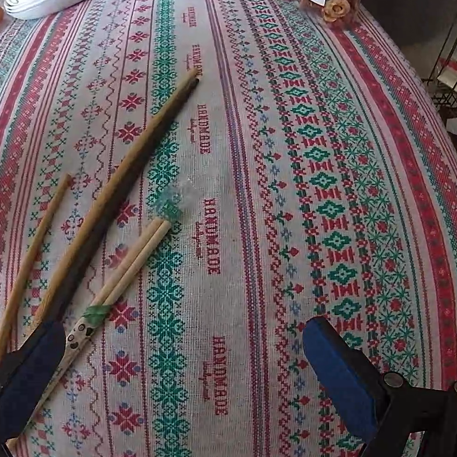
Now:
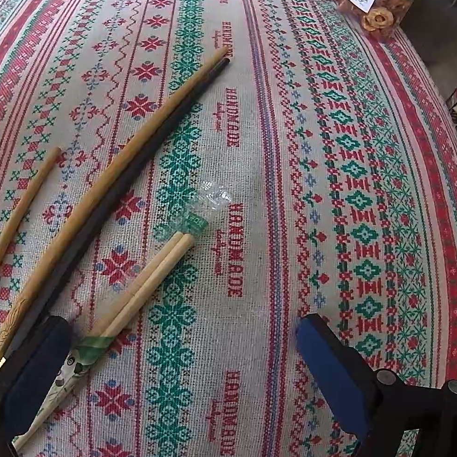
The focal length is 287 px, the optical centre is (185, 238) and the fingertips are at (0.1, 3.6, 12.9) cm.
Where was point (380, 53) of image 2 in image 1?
[344, 41]
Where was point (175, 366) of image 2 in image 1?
[170, 335]
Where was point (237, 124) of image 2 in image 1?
[207, 134]
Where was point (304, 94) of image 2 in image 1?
[267, 96]
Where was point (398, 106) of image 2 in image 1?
[362, 88]
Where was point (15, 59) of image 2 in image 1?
[24, 104]
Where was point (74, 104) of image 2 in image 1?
[77, 137]
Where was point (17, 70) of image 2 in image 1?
[28, 114]
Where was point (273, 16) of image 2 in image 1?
[237, 29]
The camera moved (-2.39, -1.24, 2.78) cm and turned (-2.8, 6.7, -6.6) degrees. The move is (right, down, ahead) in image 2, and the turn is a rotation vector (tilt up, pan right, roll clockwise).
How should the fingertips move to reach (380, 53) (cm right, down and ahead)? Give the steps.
Same point in image 1: (344, 41)
Lens distortion: too large to triangulate
Depth by eye: about 15.7 cm
Right of the camera: about 16.1 cm
Down from the camera: about -15.2 cm
Offset = (right, down, depth) - fingertips = (16.1, -15.2, 15.7) - (0.1, 3.6, 12.9) = (16.0, -18.8, 2.8) cm
Between the fingers? no
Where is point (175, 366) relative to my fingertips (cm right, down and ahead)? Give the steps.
Same point in image 1: (170, 335)
Lens distortion: significant, but it mostly cancels in the depth
With the camera's turn undone = (170, 335) rotated by (2.8, -6.7, 6.6) degrees = (126, 317)
Disparity in x = 126 - 175 = -49 px
Pixels from centre = 126 - 185 = -59 px
Depth = (focal length * move right - pixels from centre * move ahead) / disparity = (287 * (-2.39) - (-59) * 2.78) / (-49) = (-685.93 - (-164.02)) / (-49) = -521.91 / (-49) = 10.7 cm
Right of the camera: about -0.4 cm
Down from the camera: about 5.2 cm
Offset = (right, down, depth) - fingertips = (-0.4, 5.2, 10.7) - (0.1, 3.6, 12.9) = (-0.5, 1.6, -2.2) cm
Between the fingers? maybe
